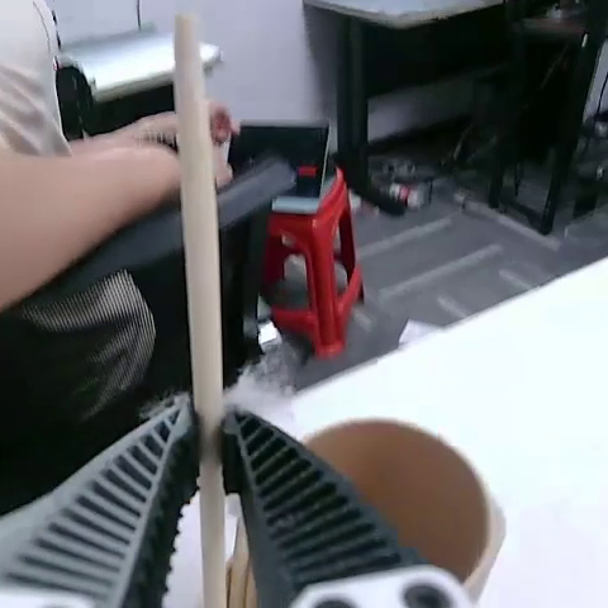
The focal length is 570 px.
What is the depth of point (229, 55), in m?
1.997
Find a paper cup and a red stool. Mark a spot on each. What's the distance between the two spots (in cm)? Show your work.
Paper cup: pixel (422, 487), depth ~ 23.7 cm
Red stool: pixel (295, 233), depth ~ 142.5 cm
Gap across the image ~ 26.6 cm
Depth gap = 142.5 - 23.7 = 118.8 cm
Total distance = sqrt(gap across the image**2 + depth gap**2) = sqrt(26.6**2 + 118.8**2) = 121.7 cm
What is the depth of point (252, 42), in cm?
200.8
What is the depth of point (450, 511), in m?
0.225
